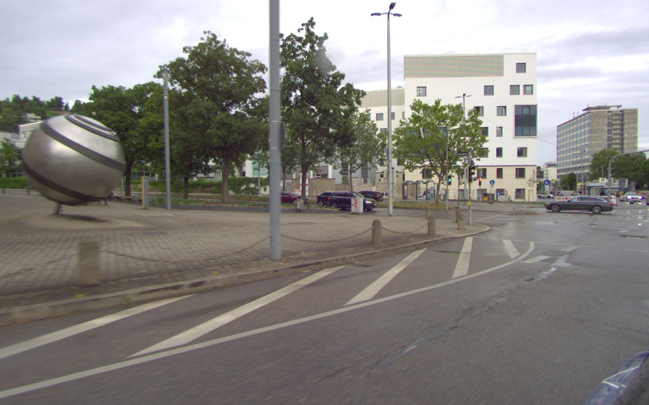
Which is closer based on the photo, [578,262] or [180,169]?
[578,262]

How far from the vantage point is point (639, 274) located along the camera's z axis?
25.2 ft

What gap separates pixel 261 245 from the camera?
9613 mm

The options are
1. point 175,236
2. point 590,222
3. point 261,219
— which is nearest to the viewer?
point 175,236

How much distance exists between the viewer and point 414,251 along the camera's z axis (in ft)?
34.1

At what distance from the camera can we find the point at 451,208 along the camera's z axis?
34.1 metres

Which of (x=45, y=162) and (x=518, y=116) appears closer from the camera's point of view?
(x=45, y=162)

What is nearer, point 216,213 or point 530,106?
point 216,213

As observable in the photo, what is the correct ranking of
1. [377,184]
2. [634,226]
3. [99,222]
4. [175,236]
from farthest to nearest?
[377,184]
[634,226]
[99,222]
[175,236]

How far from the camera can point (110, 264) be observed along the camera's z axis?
6.78 m

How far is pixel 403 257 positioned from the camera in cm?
943

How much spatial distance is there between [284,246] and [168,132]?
17.9 metres

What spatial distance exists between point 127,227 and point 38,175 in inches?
117

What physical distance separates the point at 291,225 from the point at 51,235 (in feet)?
25.6

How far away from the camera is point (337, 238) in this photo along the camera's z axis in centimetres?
1163

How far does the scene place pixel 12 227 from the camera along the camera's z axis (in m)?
10.9

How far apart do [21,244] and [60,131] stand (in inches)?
170

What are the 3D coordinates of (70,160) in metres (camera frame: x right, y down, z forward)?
(-7.89, -1.25, 11.42)

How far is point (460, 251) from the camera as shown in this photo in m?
10.8

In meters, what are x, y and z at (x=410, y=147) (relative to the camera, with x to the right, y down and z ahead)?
(7.88, -4.85, 35.01)

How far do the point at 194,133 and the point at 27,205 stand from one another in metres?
10.3

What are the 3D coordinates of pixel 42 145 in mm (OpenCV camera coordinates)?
(-8605, -1655, 11193)

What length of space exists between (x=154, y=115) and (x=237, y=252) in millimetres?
25977
